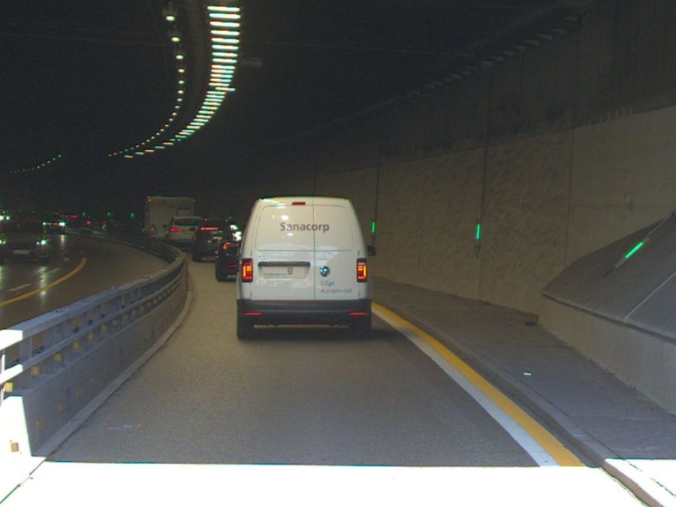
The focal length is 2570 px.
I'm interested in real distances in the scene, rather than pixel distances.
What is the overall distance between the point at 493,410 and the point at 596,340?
1094cm

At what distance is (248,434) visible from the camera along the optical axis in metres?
18.4

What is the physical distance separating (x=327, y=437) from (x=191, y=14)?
994 inches

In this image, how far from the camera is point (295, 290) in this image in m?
32.0

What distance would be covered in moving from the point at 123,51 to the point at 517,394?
36409 mm

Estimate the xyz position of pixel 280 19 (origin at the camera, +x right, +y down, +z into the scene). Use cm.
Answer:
(-102, -411, 4559)

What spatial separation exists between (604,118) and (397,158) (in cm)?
3191

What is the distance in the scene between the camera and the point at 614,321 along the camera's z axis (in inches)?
1134

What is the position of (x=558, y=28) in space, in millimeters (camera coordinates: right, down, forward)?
(3602, -3655, 41991)

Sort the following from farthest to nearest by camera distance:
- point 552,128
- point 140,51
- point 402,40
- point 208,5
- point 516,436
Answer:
point 140,51 → point 402,40 → point 552,128 → point 208,5 → point 516,436

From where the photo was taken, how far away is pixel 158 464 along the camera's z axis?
16.0 m

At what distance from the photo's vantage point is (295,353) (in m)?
29.2

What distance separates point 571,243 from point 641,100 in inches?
221

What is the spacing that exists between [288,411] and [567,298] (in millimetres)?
17682

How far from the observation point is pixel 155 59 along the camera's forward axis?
2357 inches

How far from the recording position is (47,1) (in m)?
44.6

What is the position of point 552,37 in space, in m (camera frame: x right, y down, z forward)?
(3.61, -3.60, 43.30)

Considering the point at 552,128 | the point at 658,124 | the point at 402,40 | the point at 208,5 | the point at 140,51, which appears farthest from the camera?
the point at 140,51

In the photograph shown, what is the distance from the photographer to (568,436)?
18.2m

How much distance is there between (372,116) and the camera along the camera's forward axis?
78.0 metres

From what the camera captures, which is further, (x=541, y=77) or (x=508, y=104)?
(x=508, y=104)

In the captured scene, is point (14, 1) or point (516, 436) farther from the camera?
point (14, 1)
